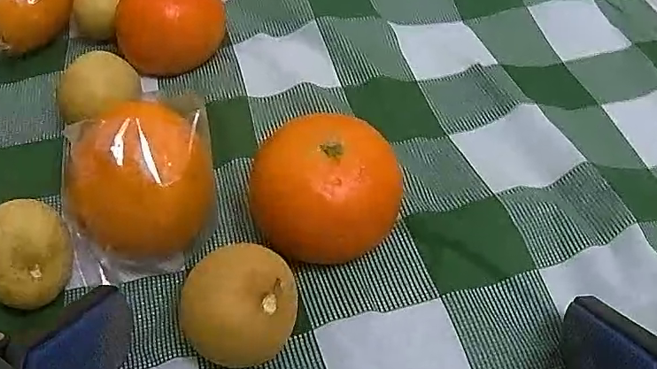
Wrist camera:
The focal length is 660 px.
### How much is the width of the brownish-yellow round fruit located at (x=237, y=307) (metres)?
0.025 metres

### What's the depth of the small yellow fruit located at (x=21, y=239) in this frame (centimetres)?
14.2 centimetres

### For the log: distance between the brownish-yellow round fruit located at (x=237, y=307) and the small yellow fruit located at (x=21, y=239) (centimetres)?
5.6 centimetres

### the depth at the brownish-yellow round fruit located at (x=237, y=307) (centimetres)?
13.4 centimetres

